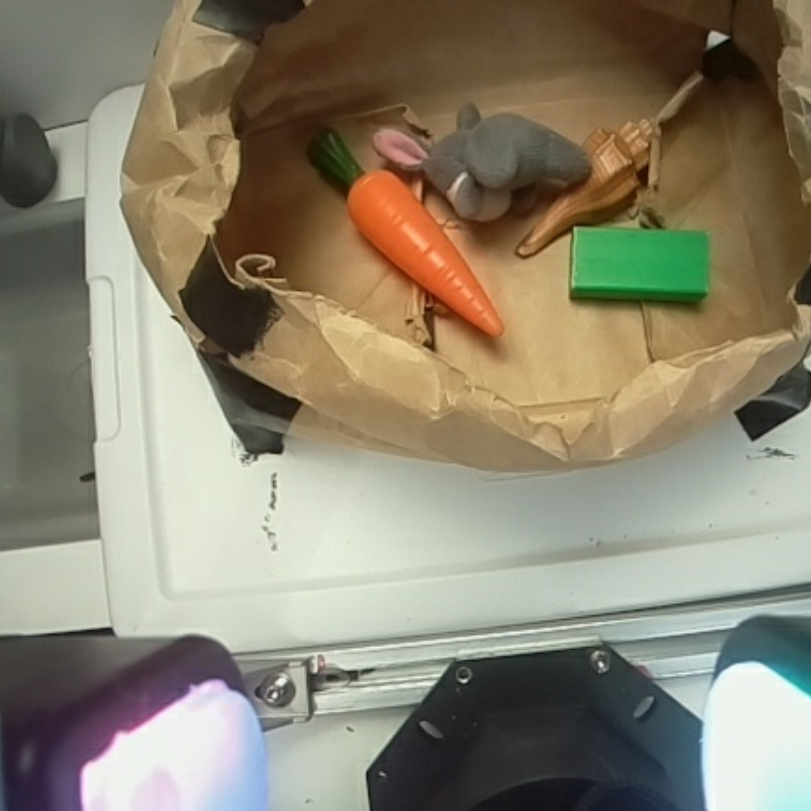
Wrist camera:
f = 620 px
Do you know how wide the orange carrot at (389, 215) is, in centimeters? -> Approx. 2.6 centimeters
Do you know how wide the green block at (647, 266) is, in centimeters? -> Approx. 3.1 centimeters
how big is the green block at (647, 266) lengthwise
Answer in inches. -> Approx. 2.4 inches
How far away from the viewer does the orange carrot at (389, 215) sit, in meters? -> Approx. 0.265 meters
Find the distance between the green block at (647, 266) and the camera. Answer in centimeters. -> Approx. 27.0 centimeters
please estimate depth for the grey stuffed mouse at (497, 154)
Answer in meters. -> Approx. 0.238 meters
